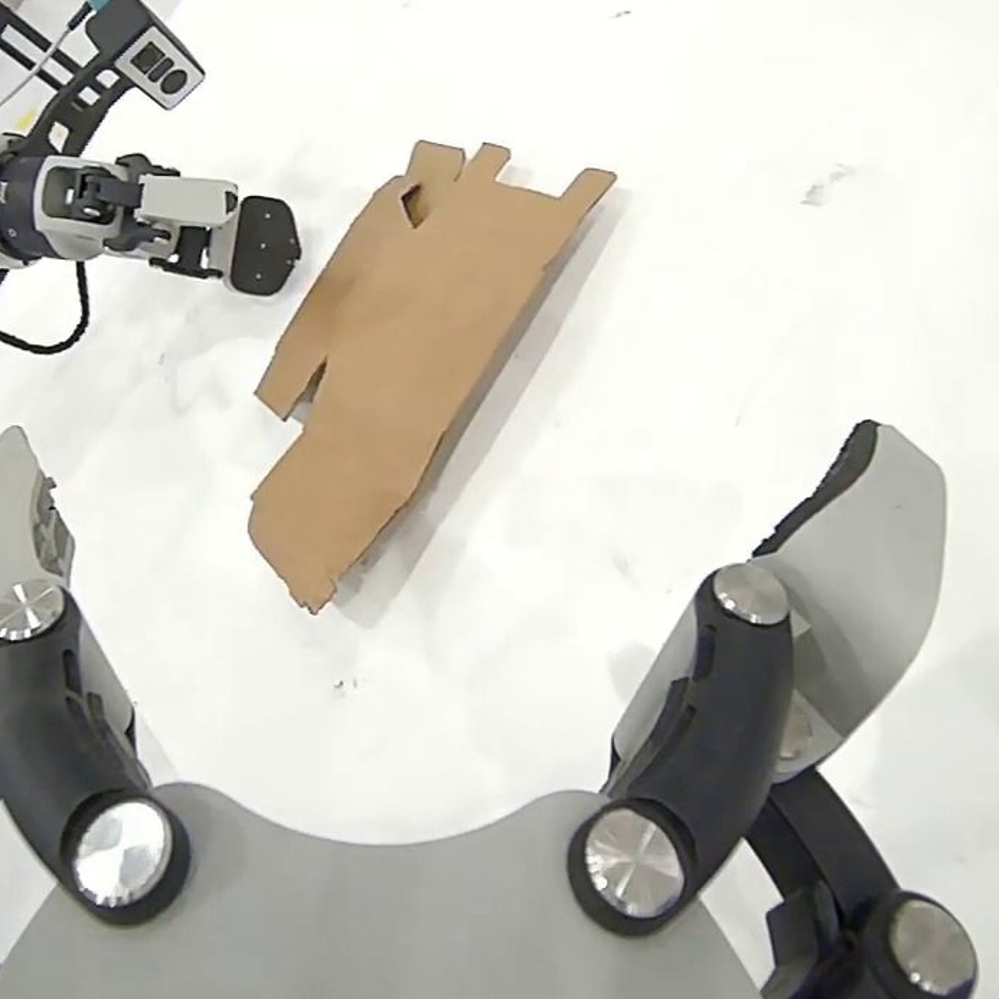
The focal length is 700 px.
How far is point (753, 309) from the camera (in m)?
0.260
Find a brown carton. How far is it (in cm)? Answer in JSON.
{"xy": [397, 332], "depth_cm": 34.2}
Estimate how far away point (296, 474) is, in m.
0.346
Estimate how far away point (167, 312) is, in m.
0.522
